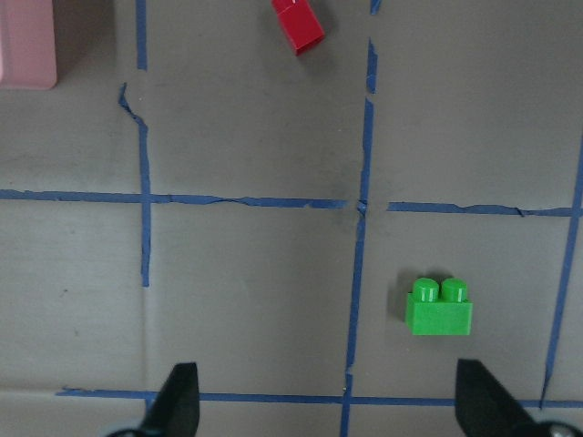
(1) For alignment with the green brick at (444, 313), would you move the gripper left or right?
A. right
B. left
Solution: A
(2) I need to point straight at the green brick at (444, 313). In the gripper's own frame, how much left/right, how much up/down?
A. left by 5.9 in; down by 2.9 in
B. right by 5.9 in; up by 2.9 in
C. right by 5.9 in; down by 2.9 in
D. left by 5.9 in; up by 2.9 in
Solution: C
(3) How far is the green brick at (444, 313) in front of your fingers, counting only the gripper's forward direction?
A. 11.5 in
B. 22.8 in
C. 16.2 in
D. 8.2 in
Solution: A
